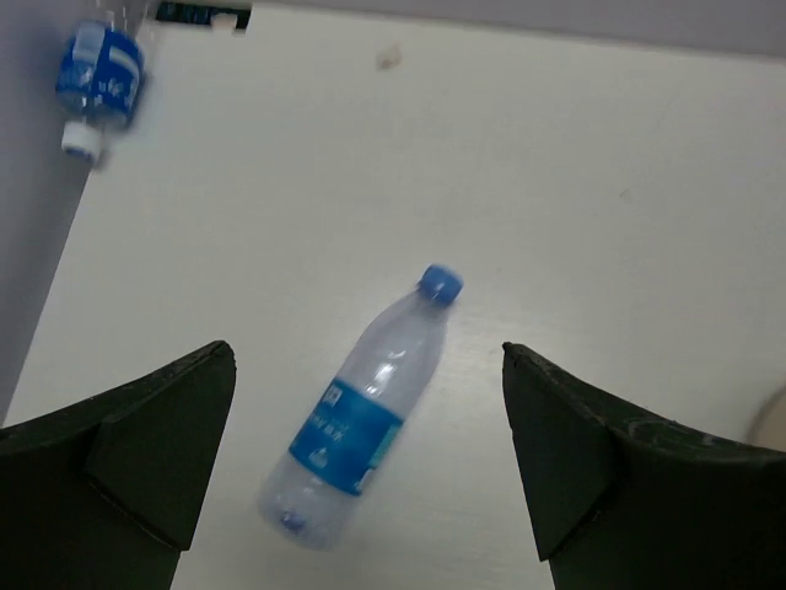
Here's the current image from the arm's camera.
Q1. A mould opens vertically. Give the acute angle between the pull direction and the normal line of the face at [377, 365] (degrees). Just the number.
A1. 17

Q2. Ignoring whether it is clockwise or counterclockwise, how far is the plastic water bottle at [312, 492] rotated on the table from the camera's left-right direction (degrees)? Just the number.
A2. 59

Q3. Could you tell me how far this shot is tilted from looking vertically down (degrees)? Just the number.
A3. 16

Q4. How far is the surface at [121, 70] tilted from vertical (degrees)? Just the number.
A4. 25

